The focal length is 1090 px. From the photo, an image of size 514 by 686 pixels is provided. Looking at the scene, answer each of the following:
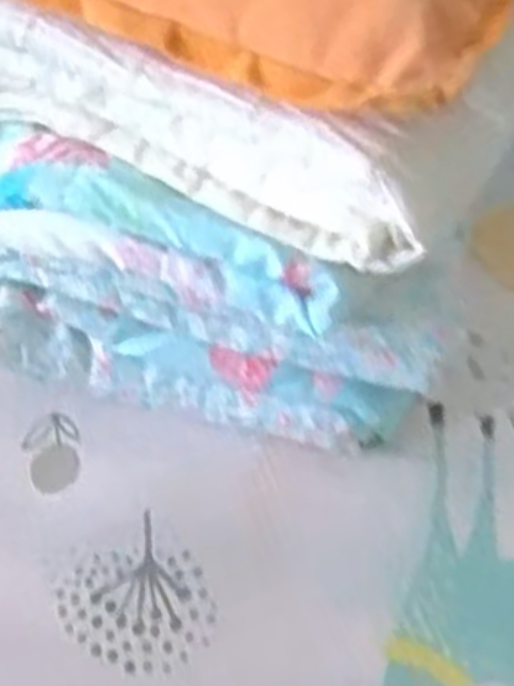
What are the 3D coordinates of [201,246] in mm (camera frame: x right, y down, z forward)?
(-32, -55, 623)

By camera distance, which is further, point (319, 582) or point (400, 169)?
point (319, 582)

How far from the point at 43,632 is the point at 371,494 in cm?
21.8

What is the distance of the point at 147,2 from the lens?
0.563 metres

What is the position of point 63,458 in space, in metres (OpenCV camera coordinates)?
(-0.124, 0.074, 0.690)

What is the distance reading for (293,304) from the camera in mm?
618

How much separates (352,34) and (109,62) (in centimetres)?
14.6

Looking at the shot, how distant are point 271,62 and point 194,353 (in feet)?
0.620

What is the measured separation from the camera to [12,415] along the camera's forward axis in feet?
2.290

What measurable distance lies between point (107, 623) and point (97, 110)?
0.307m

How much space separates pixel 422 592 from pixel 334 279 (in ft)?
0.669

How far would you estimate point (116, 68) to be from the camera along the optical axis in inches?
23.75

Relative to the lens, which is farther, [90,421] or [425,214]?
[90,421]

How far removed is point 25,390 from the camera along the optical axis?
2.275 feet

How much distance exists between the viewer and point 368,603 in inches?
26.07

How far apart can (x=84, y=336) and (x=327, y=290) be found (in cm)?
16.4

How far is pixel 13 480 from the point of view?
68.5cm

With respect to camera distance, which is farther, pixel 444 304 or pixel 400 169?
pixel 444 304

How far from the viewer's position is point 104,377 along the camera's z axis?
2.260 ft

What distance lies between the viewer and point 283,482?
2.260ft

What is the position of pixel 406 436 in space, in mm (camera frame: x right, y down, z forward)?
(97, 61, 716)
